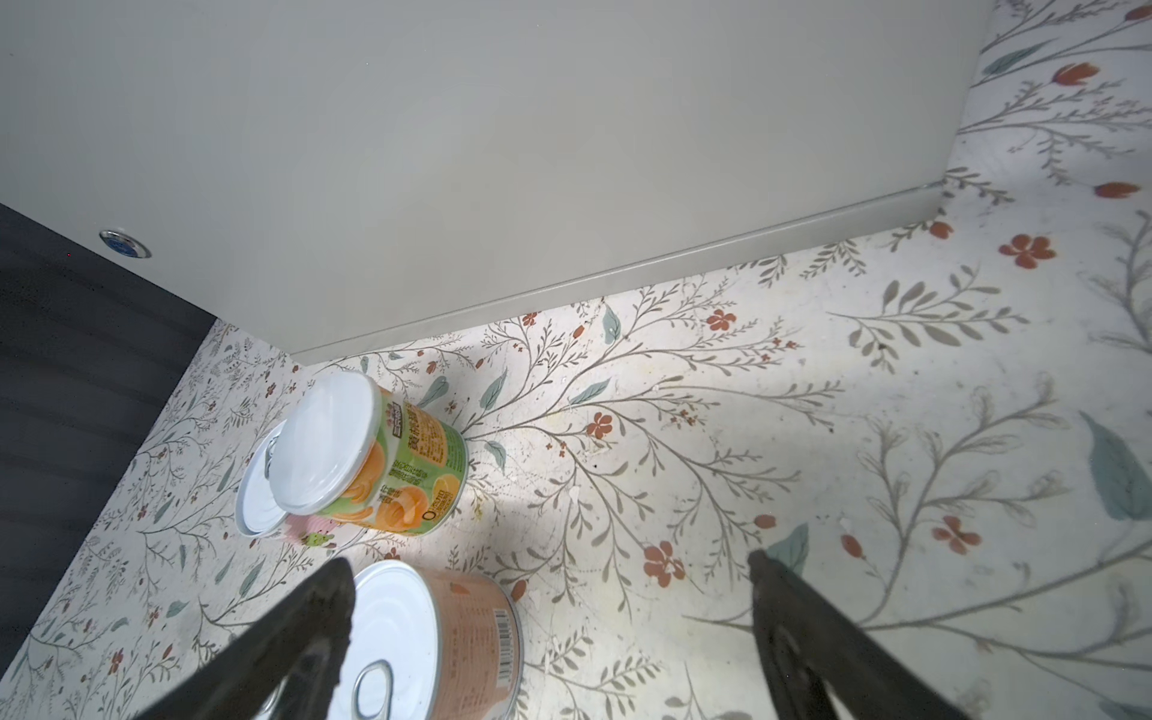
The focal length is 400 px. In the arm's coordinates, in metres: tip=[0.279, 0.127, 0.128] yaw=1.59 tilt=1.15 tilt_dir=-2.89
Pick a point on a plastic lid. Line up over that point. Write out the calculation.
Plastic lid: pixel (326, 438)
Spot straight below the gripper: (672, 617)
Gap right in the image ~ -0.148 m
Gap up in the image ~ 0.076 m
Image right, in the arm's axes = (cos(yaw), sin(yaw)) = (cos(1.59), sin(1.59)) = (-0.019, 1.000)
Image up, in the arm's axes = (-sin(yaw), cos(yaw)) = (-1.000, -0.019)
Move = gap right * image right + gap up * image up = -0.148 * (-0.019, 1.000) + 0.076 * (-1.000, -0.019) = (-0.073, -0.149) m
Goal = tip + move = (0.279, 0.127) + (-0.073, -0.149) = (0.206, -0.022) m
Length of the move = sqrt((-0.073)**2 + (-0.149)**2) = 0.166 m
Lined up before moving (within 0.02 m)? 0.166 >= 0.02, so no
